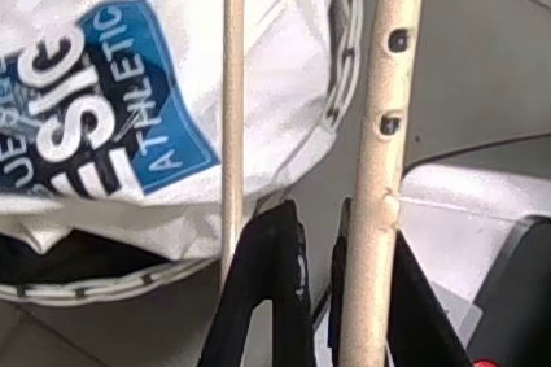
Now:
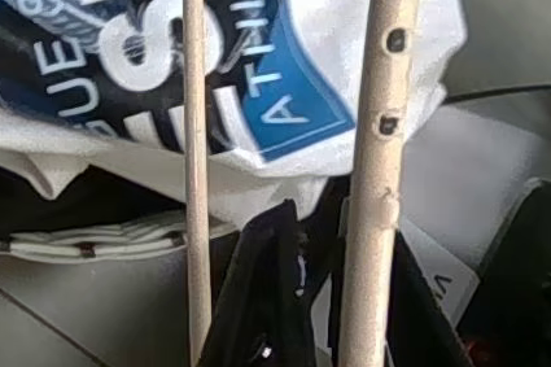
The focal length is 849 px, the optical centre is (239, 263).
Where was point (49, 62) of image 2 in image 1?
[4, 152]
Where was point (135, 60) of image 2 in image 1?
[57, 142]
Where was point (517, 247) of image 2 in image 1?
[519, 277]
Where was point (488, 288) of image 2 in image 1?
[491, 316]
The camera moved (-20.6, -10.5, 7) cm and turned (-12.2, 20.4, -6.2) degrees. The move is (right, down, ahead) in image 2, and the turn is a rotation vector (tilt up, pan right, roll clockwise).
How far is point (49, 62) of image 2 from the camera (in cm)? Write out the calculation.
Match in image 1: (4, 152)
Lens distortion: small
With the camera's turn undone = (4, 152) rotated by (12.2, -20.4, 6.2) degrees = (-375, -135)
Disparity in x = -375 - 49 = -424 px
Pixels from centre = -375 - 239 = -614 px
Depth = (focal length * move right - pixels from centre * move ahead) / disparity = (849 * (-20.6) - (-614) * 7) / (-424) = (-17489.4 - (-4298)) / (-424) = -13191.4 / (-424) = 31.1 cm
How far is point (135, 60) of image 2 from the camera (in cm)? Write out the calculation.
Match in image 1: (57, 142)
Lens distortion: small
With the camera's turn undone = (57, 142) rotated by (12.2, -20.4, 6.2) degrees = (-298, -133)
Disparity in x = -298 - 135 = -433 px
Pixels from centre = -298 - 239 = -537 px
Depth = (focal length * move right - pixels from centre * move ahead) / disparity = (849 * (-20.6) - (-537) * 7) / (-433) = (-17489.4 - (-3759)) / (-433) = -13730.4 / (-433) = 31.7 cm
